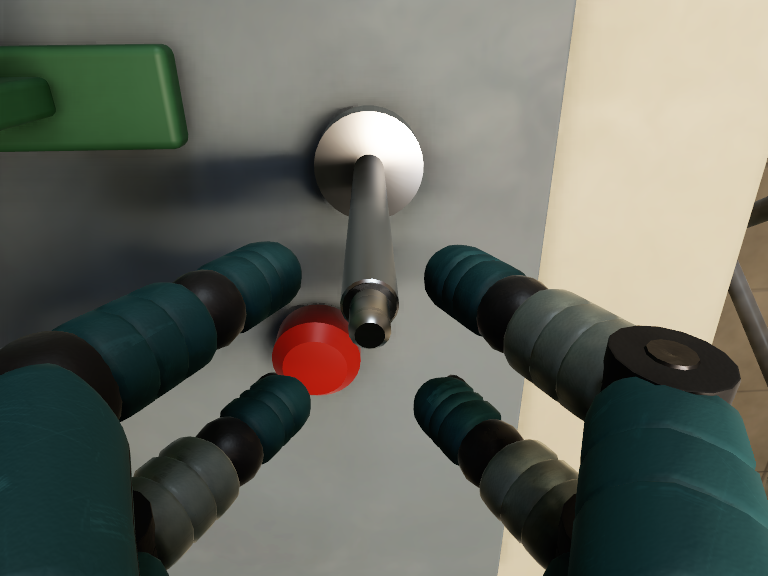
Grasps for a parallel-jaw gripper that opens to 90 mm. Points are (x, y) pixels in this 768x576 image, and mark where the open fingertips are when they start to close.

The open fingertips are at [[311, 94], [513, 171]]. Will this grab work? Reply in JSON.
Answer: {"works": false, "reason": "misses"}

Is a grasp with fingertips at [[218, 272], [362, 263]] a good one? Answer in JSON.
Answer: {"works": false, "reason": "finger_hits_object"}

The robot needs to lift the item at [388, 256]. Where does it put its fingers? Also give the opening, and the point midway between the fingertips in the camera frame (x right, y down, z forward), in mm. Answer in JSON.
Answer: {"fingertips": [[293, 263], [438, 262]], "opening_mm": 34, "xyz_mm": [-4, -6, 120]}

